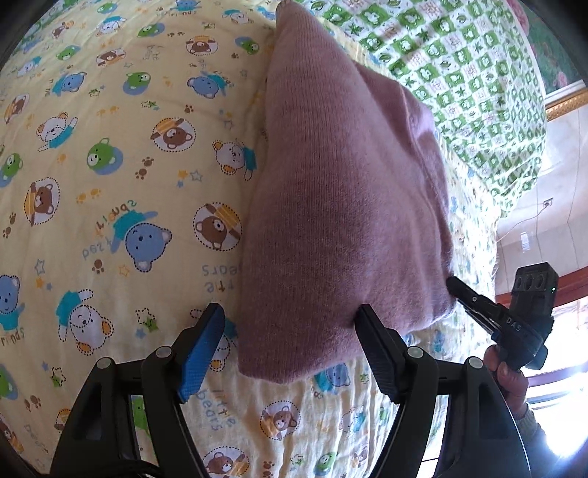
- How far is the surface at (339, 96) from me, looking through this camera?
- About 11.8 centimeters.
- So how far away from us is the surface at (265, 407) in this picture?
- About 12.2 centimeters.
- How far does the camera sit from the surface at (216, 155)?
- About 14.8 centimeters.
